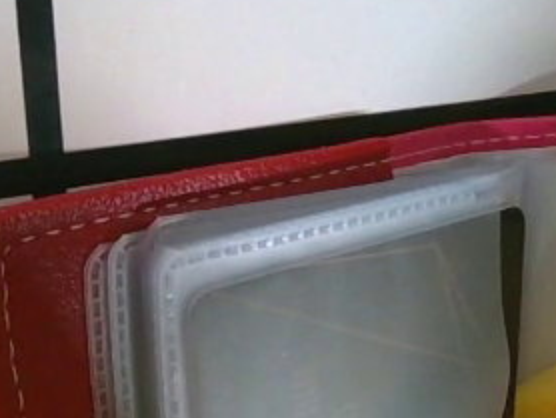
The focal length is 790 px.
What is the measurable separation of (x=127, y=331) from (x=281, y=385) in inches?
0.88

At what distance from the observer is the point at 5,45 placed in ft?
0.259

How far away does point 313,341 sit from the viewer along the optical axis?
0.099 meters

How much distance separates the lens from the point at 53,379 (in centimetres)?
8.2

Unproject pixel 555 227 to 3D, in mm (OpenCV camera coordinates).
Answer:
(41, 3, 125)

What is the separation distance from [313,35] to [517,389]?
0.064 meters

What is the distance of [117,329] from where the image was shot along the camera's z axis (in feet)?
0.275

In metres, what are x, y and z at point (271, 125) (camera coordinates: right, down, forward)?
(-0.001, -0.010, 0.102)

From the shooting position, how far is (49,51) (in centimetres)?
8.2

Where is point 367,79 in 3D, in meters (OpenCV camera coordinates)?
(0.011, -0.017, 0.110)

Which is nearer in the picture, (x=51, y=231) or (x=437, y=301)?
(x=51, y=231)

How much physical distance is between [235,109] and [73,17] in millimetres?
24

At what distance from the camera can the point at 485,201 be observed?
111 millimetres

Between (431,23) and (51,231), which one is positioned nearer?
(51,231)

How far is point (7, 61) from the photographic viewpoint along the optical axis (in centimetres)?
7.9

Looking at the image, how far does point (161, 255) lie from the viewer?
0.082 metres

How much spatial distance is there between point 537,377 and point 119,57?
84 millimetres

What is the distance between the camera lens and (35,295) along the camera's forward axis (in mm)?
79

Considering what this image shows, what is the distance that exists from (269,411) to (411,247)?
0.028m

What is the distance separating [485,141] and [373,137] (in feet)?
0.056
